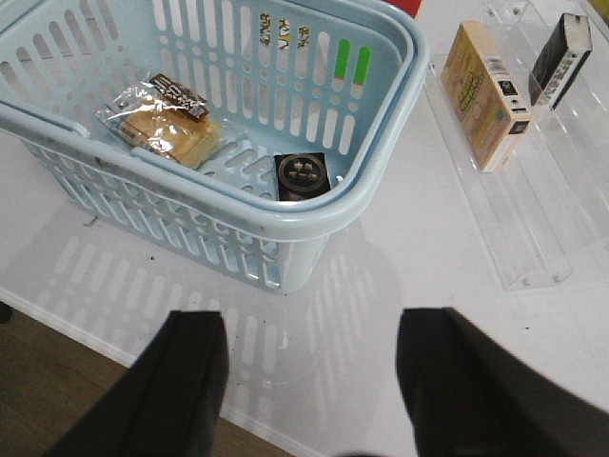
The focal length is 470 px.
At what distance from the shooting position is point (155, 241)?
1.465 feet

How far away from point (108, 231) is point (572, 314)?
45.1 centimetres

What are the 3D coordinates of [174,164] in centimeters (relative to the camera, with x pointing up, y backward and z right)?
(3.2, -28.0, -7.6)

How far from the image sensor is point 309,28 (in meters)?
0.405

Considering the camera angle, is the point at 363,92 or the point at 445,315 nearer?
the point at 445,315

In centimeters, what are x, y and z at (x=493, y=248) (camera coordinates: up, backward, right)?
(-3.1, -48.0, 19.5)

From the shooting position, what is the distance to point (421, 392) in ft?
0.308

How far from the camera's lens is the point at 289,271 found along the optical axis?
0.377m

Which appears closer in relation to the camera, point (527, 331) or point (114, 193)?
point (114, 193)

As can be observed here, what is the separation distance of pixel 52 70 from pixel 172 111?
0.108m

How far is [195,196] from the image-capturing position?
0.271 meters

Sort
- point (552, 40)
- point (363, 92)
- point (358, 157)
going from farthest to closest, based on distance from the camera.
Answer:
point (552, 40), point (363, 92), point (358, 157)

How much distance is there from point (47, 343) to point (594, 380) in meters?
1.122

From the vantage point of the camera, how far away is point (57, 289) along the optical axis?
1.414ft

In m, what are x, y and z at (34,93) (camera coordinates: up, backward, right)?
(0.103, -0.396, -0.223)

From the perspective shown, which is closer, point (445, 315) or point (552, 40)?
point (445, 315)

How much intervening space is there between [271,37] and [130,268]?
252 millimetres

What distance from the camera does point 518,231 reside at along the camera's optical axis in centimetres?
49.1

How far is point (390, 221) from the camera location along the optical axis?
1.610ft

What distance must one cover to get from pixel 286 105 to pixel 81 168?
0.207m

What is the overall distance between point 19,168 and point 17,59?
0.554 feet

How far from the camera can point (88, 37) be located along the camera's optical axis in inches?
17.00

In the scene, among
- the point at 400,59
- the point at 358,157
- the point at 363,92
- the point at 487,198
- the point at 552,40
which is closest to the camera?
the point at 358,157
